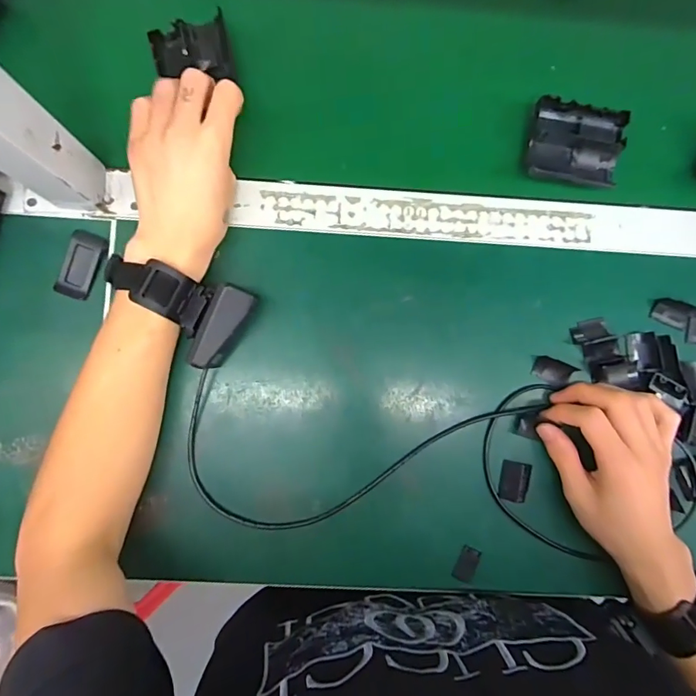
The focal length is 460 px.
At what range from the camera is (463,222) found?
40.2 centimetres

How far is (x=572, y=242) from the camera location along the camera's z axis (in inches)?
15.87

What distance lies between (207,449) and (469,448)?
0.726ft

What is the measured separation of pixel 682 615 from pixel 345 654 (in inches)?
10.17

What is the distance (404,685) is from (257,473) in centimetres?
18.2

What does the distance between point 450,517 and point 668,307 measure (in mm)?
259

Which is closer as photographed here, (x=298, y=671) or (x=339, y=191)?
(x=298, y=671)

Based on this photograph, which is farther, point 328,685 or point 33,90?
point 33,90

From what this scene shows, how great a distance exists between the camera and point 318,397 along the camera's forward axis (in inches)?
15.34

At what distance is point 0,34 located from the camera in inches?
15.02

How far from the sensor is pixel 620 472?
1.095ft

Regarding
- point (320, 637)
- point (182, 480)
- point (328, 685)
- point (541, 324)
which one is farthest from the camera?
point (541, 324)

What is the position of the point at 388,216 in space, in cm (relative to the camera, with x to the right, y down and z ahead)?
(3.6, -11.5, 40.1)

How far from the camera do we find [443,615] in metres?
0.343

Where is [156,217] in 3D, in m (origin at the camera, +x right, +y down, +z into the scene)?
(-0.142, -0.097, 0.340)

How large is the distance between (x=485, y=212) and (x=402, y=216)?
0.074 m

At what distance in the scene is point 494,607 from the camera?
0.345 meters

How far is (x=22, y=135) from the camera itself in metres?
0.283

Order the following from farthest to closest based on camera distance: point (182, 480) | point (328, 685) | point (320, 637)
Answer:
1. point (182, 480)
2. point (320, 637)
3. point (328, 685)

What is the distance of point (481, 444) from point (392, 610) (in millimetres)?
149

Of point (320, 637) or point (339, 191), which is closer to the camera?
point (320, 637)

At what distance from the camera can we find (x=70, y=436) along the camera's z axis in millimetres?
317

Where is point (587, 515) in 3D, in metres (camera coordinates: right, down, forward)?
(0.188, 0.132, 0.362)
